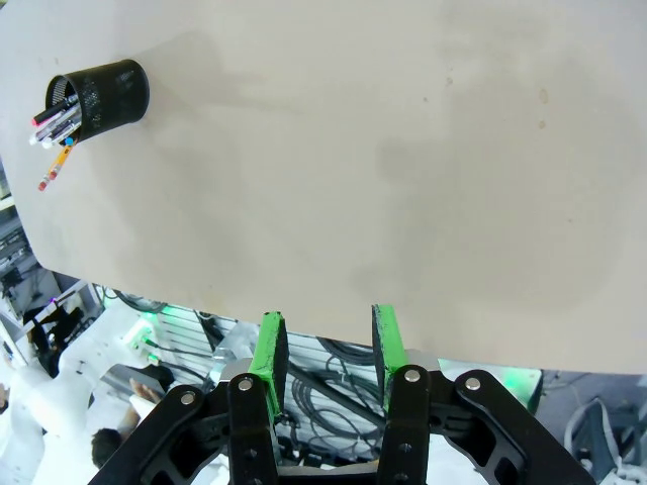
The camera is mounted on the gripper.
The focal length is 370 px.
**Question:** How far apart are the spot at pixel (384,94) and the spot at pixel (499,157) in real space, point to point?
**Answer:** 10.8 centimeters.

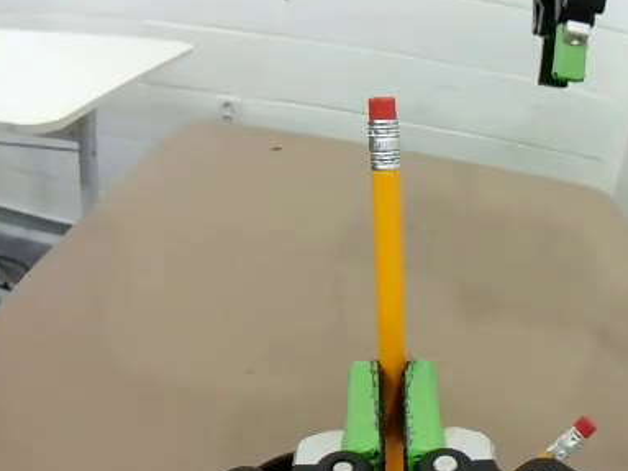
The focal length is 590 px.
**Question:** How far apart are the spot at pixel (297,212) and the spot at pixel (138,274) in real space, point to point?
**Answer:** 18.1 centimeters.

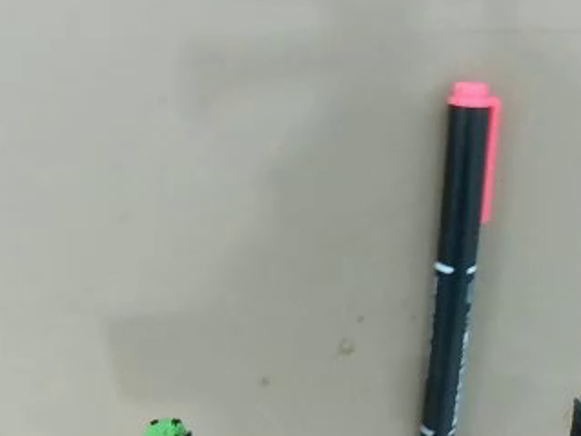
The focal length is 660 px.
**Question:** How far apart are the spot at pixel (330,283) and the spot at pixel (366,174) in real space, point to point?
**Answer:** 3.2 centimeters.

